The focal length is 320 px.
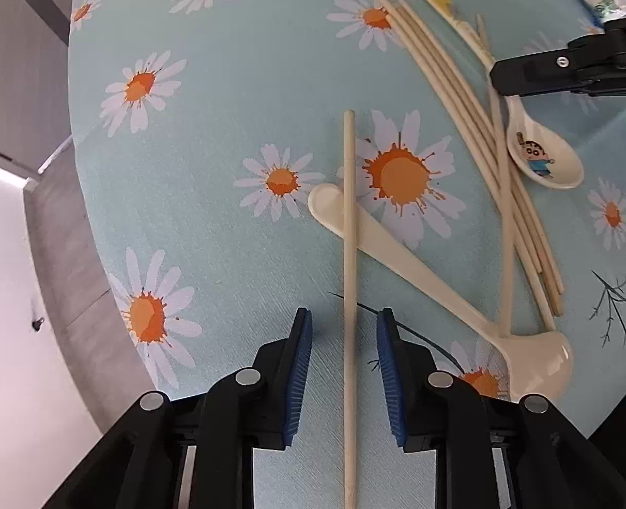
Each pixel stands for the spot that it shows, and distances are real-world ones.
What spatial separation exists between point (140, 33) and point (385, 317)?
242 mm

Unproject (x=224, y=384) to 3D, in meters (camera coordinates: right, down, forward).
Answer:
(-0.024, 0.034, 0.078)

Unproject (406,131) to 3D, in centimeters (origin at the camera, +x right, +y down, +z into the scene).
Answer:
(4.4, -5.9, 13.9)

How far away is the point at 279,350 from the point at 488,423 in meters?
0.06

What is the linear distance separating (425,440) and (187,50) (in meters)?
0.22

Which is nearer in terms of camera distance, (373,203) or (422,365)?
(422,365)

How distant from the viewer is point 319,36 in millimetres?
150

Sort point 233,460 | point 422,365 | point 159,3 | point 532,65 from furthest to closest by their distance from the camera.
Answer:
1. point 159,3
2. point 532,65
3. point 422,365
4. point 233,460

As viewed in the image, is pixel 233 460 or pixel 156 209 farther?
pixel 156 209

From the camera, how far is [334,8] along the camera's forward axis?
0.15 metres

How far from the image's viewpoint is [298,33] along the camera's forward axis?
5.96 inches

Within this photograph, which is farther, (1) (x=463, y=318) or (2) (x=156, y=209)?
(2) (x=156, y=209)

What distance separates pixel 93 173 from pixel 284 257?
0.13m

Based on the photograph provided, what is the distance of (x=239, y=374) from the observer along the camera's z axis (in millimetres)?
82

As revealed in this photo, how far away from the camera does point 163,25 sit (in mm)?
163

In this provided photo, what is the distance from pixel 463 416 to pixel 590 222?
0.472 ft

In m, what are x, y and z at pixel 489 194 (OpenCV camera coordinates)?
(0.082, -0.028, 0.132)

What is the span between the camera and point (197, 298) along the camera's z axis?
0.451 ft

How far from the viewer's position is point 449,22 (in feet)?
0.46

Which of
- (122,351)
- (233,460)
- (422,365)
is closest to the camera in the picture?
(233,460)

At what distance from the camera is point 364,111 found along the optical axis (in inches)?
5.59

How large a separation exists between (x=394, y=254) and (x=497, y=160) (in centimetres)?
7.1

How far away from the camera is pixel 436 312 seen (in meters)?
0.13
